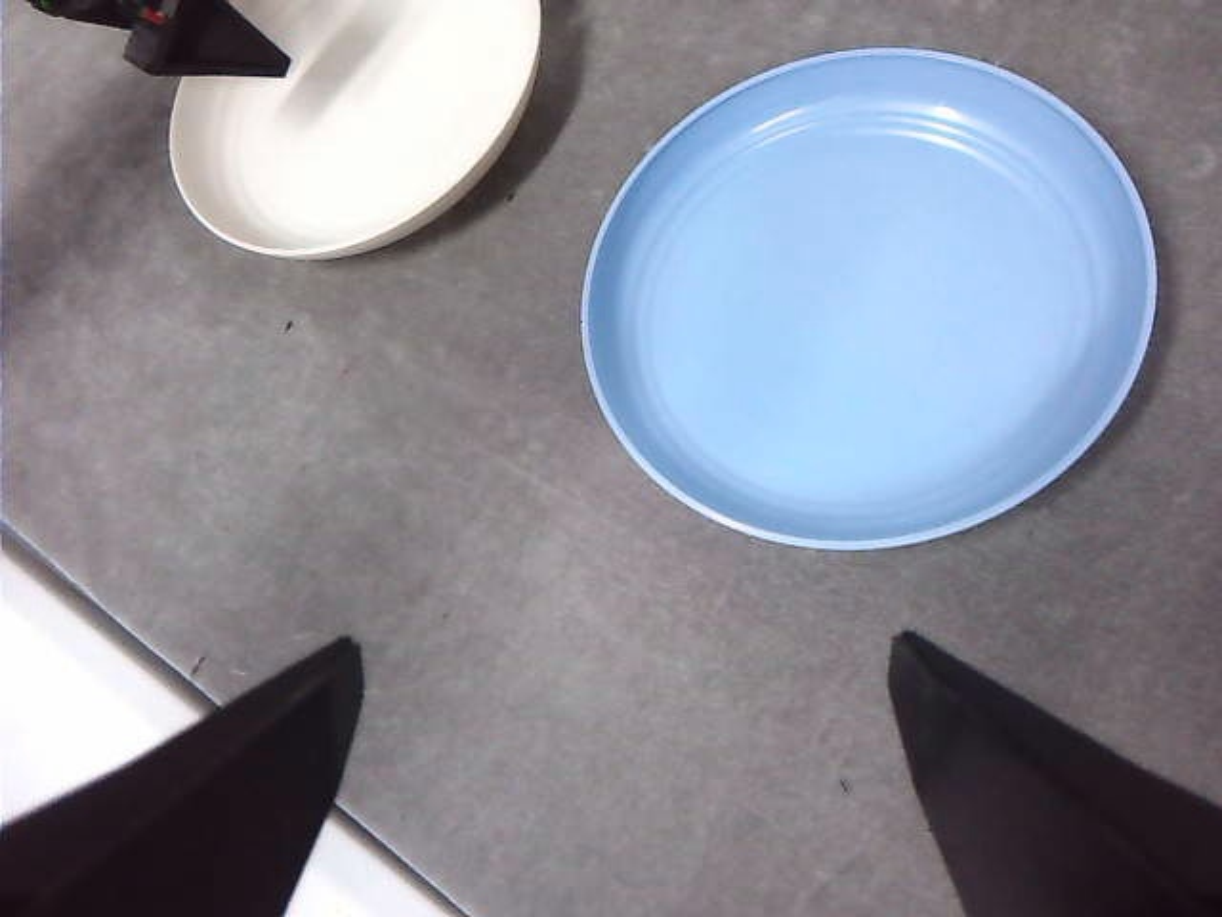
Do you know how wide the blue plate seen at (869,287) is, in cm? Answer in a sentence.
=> The real width of the blue plate seen at (869,287) is roughly 19.7 cm.
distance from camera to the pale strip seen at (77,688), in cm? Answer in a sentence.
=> The pale strip seen at (77,688) appears at a camera distance of 37.6 cm.
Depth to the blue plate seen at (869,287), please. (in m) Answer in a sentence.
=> The camera sees the blue plate seen at (869,287) at a depth of 0.330 m.
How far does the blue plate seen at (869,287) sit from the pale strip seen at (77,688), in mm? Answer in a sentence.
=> The distance of the pale strip seen at (77,688) from the blue plate seen at (869,287) is about 374 mm.
